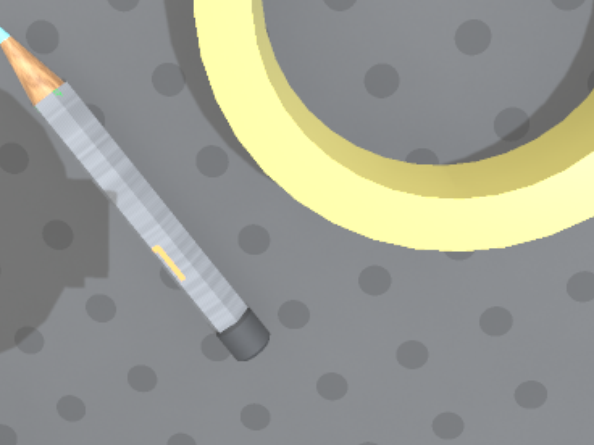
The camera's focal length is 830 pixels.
Question: Say how far the spot at pixel (x=585, y=318) is from the pencil seen at (x=136, y=202).
Answer: 104 mm

Question: Depth reading at the pencil seen at (x=136, y=202)?
Answer: 180 mm

Question: Along the viewing direction, how far away is the spot at pixel (x=457, y=141)?
Answer: 182 mm

Question: Report the depth value at the spot at pixel (x=359, y=421).
Answer: 206 mm

Question: Depth of the spot at pixel (x=394, y=315) from the viewer?
Answer: 197 mm

Question: For this photo, is the spot at pixel (x=86, y=321) or the spot at pixel (x=218, y=65) closer to the camera?
Answer: the spot at pixel (x=218, y=65)

Question: how far away is the spot at pixel (x=585, y=318) from the camera in this shot
Answer: 195 mm

